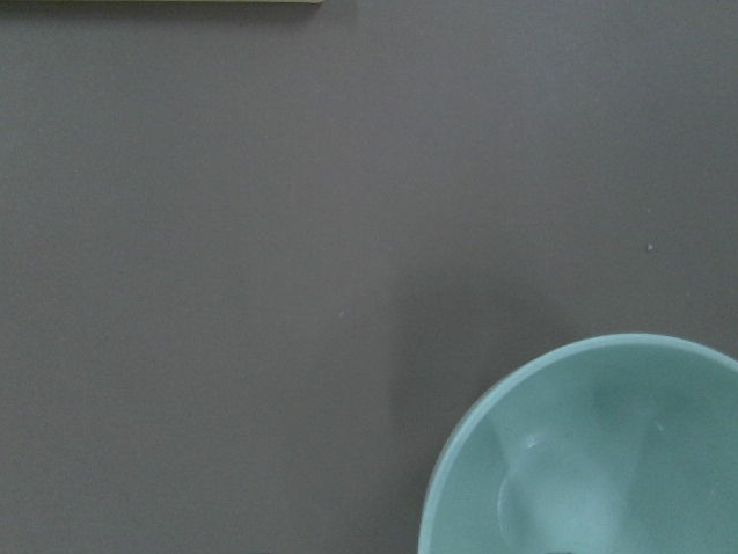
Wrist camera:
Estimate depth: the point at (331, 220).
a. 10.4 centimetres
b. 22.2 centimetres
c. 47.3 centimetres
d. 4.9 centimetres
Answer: b
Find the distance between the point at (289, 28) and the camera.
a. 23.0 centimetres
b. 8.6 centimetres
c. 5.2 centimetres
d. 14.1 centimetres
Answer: a
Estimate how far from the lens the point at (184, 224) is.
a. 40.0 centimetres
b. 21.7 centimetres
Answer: b
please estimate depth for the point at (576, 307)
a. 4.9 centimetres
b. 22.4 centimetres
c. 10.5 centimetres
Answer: b
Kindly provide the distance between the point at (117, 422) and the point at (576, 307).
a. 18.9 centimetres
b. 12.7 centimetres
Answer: a
